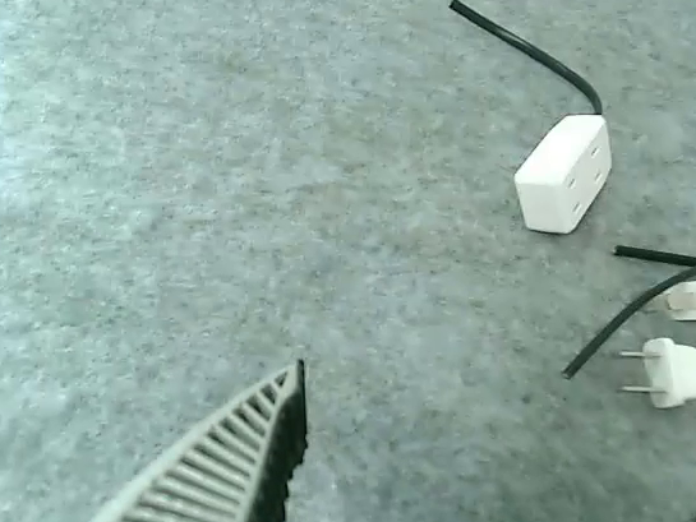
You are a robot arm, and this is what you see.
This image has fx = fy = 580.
- point [127, 301] distance to camera (inches): 7.7
- point [391, 454] to point [300, 294] dist (inches): 2.4
- lens-to-point [300, 294] distance (inches): 7.9
- depth of point [54, 351] (inches): 7.4
- point [613, 350] camera range (inches): 7.8
- farther of point [391, 454] and point [303, 241]: point [303, 241]
